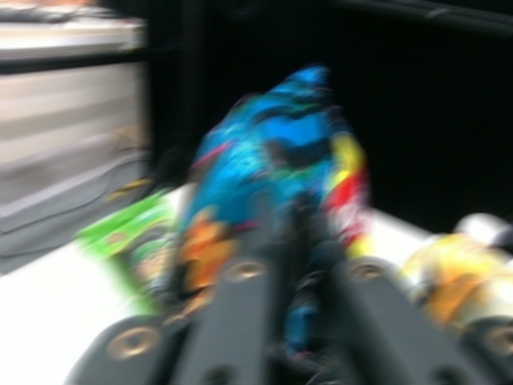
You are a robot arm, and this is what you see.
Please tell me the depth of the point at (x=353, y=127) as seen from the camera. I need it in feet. It's about 4 ft away.
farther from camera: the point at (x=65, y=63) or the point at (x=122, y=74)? The more distant is the point at (x=122, y=74).
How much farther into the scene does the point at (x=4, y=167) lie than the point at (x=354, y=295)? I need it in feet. 6 ft.
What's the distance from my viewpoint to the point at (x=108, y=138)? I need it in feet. It's 7 ft away.
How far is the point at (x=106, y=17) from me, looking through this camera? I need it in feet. It's 6 ft away.
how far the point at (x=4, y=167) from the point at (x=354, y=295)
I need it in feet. Around 7 ft.
